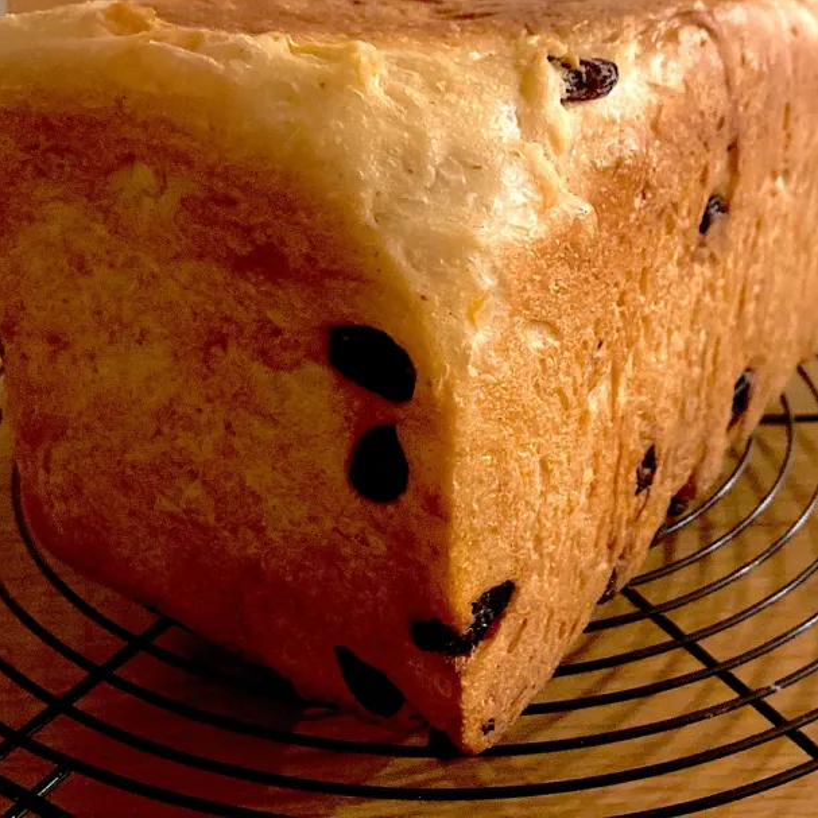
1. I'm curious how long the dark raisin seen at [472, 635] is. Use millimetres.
about 22 mm
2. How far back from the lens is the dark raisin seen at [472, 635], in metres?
about 0.296 m
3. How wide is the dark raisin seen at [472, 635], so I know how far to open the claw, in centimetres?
about 0.8 cm
